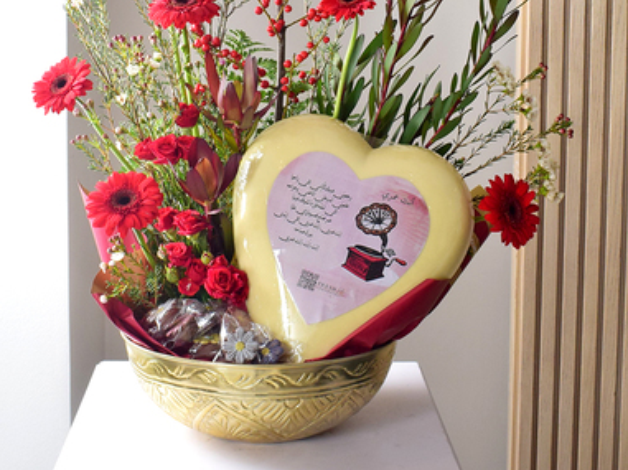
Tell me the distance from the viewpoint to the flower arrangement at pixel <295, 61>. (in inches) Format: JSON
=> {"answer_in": 46.3}
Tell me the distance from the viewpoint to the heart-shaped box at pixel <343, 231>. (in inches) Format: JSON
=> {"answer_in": 43.2}
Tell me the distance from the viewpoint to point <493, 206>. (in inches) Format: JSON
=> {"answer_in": 43.6}
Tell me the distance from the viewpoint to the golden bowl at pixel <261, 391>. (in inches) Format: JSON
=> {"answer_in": 42.5}
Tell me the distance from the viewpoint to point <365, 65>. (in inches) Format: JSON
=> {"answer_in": 46.9}
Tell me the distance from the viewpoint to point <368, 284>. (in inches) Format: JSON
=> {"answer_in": 42.9}
